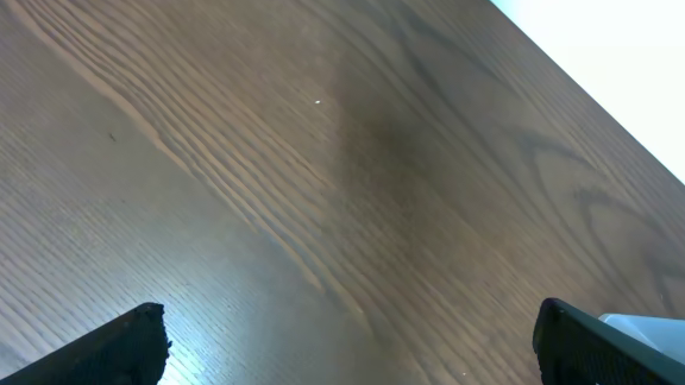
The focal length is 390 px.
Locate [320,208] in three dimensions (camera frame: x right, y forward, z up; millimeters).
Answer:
(-21, 362, -15)

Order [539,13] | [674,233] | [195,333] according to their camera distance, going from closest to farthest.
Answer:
1. [195,333]
2. [539,13]
3. [674,233]

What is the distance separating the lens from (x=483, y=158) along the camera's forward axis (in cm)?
40.3

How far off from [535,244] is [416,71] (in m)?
0.218

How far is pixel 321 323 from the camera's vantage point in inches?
13.72

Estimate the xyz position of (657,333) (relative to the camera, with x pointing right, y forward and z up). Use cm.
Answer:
(32.7, 40.0, -14.7)

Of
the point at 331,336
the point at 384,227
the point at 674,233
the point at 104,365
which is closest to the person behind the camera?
the point at 104,365

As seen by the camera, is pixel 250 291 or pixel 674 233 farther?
pixel 674 233

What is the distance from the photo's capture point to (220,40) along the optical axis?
1.197 feet

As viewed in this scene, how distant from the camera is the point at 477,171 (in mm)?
399

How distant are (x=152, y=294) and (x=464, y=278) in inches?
11.22

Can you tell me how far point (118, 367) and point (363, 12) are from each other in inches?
15.58

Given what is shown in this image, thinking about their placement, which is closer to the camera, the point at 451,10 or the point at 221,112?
the point at 221,112

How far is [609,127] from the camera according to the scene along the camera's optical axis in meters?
0.439

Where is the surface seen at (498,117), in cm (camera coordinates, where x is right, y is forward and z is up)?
(16.8, 41.3, 8.1)

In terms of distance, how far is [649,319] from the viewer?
0.412 meters

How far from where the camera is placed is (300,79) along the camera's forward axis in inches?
14.77

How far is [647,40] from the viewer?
342 millimetres

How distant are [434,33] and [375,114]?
11.7 cm

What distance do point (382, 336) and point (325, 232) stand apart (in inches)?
4.32

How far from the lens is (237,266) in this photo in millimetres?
340

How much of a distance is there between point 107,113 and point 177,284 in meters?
0.162

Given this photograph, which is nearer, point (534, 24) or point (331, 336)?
point (331, 336)
